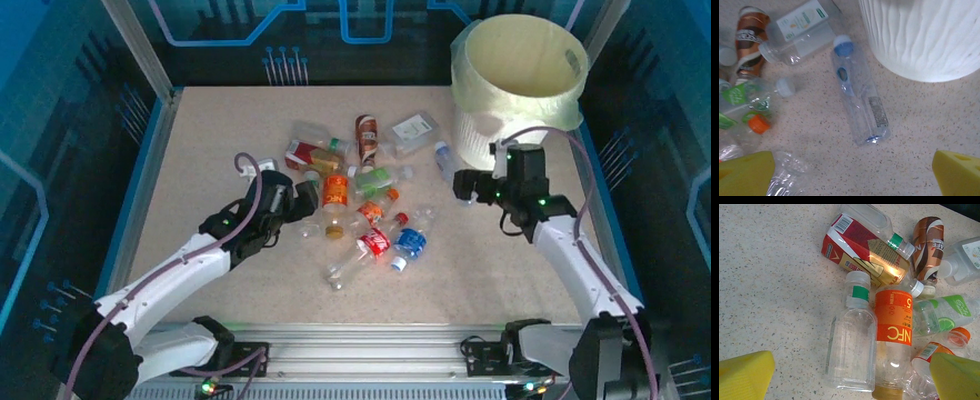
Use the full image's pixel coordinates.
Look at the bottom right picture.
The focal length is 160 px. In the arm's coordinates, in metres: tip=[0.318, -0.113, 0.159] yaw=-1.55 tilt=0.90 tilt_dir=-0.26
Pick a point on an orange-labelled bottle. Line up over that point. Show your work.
Orange-labelled bottle: pixel (893, 334)
Spot straight below the gripper: (818, 362)
Offset right in the image ≈ 0.089 m
Offset up in the image ≈ 0.035 m
Image right, in the arm's axes = (cos(yaw), sin(yaw)) = (cos(-1.55), sin(-1.55)) = (0.021, -1.000)
Image up, in the arm's axes = (-sin(yaw), cos(yaw)) = (1.000, 0.021)
Move = offset right × image right + offset up × image up = 0.089 × (0.021, -1.000) + 0.035 × (1.000, 0.021) = (0.037, -0.088) m
Goal = tip + move = (0.318, -0.113) + (0.037, -0.088) = (0.355, -0.201) m
Length of the move = √(0.037² + (-0.088)²) = 0.095 m
Lined up already (within 0.02 m)? 0.095 ≥ 0.02, so no
